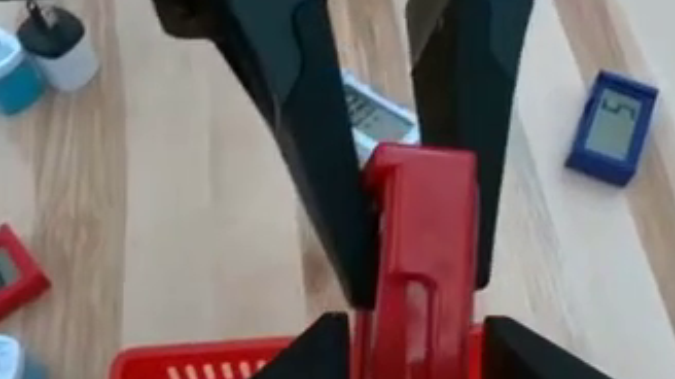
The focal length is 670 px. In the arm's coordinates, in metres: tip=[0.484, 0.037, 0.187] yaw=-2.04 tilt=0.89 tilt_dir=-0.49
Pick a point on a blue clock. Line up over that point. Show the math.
Blue clock: at (622, 101)
Going straight down, the gripper lands at: (421, 342)
Offset right in the picture ≈ 0.143 m
Offset up in the picture ≈ 0.213 m
Picture right, in the arm's axes = (cos(yaw), sin(yaw)) = (cos(-2.04), sin(-2.04)) = (-0.452, -0.892)
Picture up, in the arm's axes = (-sin(yaw), cos(yaw)) = (0.892, -0.452)
Move = offset right · picture right + offset up · picture up = 0.143 · (-0.452, -0.892) + 0.213 · (0.892, -0.452) = (0.125, -0.224) m
Target = tip + move = (0.484, 0.037) + (0.125, -0.224) = (0.609, -0.187) m
Distance to move = √(0.125² + (-0.224)²) = 0.257 m
Lined up before the move (within 0.02 m)? 0.257 ≥ 0.02, so no
